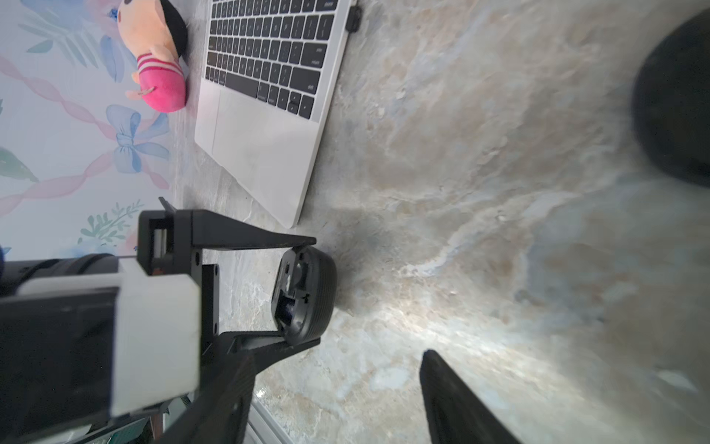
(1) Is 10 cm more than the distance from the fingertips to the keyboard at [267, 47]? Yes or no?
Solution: no
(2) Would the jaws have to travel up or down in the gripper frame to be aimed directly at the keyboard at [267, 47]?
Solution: up
